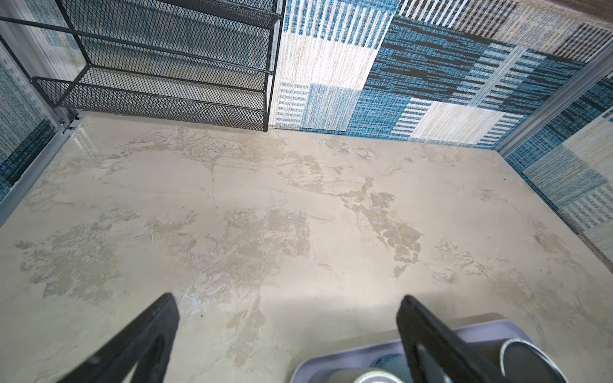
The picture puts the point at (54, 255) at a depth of 278 millimeters.
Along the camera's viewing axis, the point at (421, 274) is 369 millimeters out.
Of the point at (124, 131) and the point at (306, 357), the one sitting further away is the point at (124, 131).
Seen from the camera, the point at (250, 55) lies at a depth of 426 millimeters.
